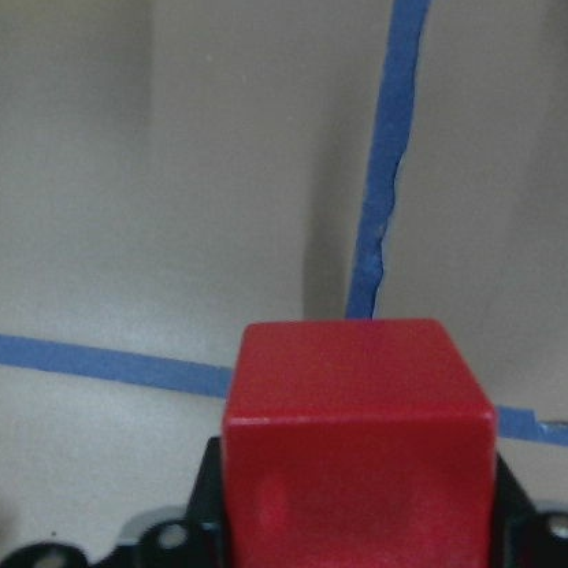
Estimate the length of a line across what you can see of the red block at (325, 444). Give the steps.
Actual span ≈ 5.3 cm
Opposite edges: (223, 444), (493, 444)
Span in the image = 493 - 223 = 270 px
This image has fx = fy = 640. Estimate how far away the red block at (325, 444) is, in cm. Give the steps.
Distance = focal length * actual span / span in the image = 640 * 5.3 / 270 = 12.6 cm
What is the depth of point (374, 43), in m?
0.168
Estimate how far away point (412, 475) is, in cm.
12.6
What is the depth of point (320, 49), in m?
0.169
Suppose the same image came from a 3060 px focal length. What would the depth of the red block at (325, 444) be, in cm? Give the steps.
Distance = focal length * actual span / span in the image = 3060 * 5.3 / 270 = 60.1 cm
